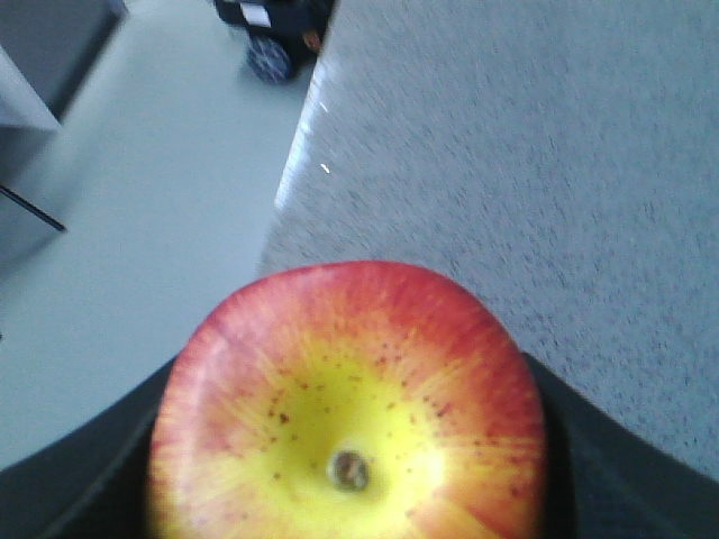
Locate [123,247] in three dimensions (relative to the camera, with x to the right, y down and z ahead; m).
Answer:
(-0.680, -0.012, 1.625)

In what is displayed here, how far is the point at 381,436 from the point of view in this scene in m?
0.083

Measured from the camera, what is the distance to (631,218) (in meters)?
0.503

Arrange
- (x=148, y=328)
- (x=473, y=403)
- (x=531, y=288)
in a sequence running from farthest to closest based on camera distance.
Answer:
(x=148, y=328)
(x=531, y=288)
(x=473, y=403)

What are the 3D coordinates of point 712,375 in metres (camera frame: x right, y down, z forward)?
(0.268, 0.093, 0.420)

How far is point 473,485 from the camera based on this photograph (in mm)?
77

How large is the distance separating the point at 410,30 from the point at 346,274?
65.0 centimetres

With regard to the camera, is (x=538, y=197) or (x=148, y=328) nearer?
(x=538, y=197)

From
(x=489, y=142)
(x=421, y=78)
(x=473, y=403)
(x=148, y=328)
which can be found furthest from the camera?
(x=148, y=328)

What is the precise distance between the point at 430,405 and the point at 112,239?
67.83 inches

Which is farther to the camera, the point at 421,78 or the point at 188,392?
the point at 421,78

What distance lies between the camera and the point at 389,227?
527 mm

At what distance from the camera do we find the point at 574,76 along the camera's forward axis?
61.0cm

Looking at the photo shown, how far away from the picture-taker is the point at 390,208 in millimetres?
539

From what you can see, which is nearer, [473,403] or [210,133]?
[473,403]

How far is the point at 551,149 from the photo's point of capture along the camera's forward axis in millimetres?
557

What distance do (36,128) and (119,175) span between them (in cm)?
42.8

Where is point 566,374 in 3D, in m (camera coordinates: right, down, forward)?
(0.163, 0.095, 0.432)

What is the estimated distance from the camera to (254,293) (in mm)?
94

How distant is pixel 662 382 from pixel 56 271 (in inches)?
63.28

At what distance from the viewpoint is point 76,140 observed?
1.874m

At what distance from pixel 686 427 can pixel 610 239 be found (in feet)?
0.541

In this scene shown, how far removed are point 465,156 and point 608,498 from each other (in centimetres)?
51.8
